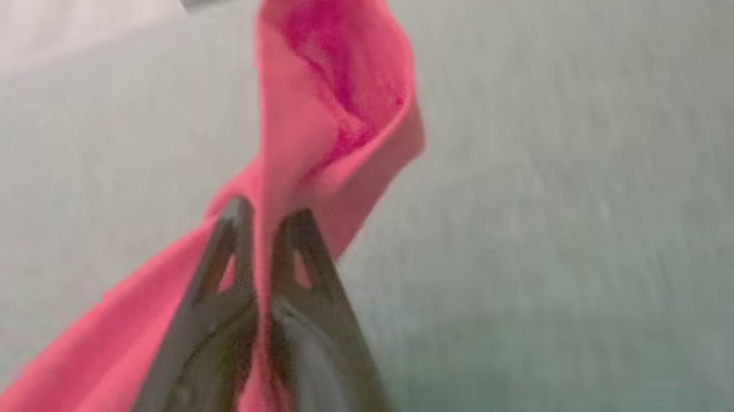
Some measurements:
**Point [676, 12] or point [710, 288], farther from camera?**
Point [676, 12]

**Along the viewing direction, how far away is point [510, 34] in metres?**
0.218 m

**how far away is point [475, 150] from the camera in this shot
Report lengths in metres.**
0.200 m

